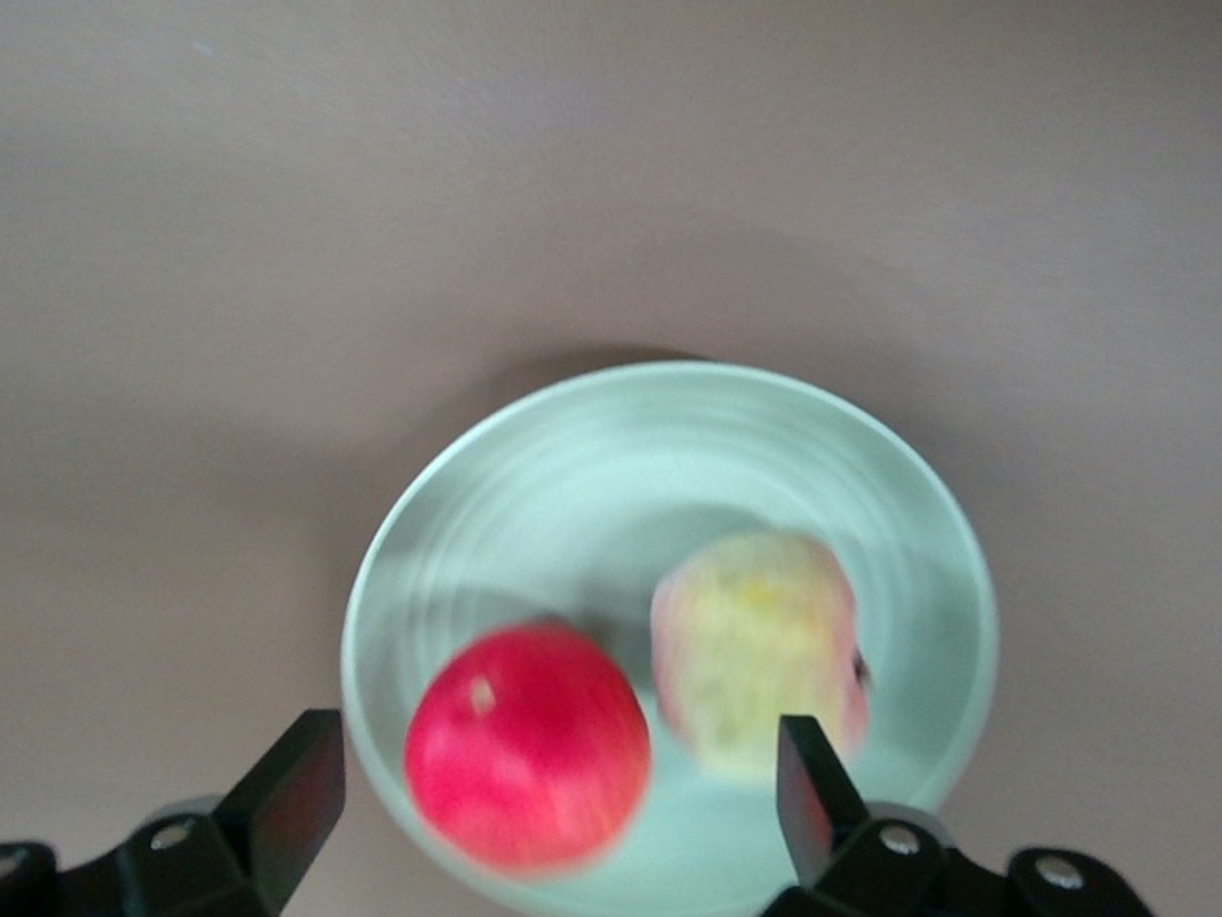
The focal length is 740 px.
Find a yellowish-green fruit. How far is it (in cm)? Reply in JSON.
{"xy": [758, 654], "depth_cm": 21.9}
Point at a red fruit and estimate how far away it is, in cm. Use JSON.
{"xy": [527, 749], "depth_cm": 21.2}
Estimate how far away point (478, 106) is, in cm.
22.2
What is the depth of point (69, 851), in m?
0.299
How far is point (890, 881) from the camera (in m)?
0.096
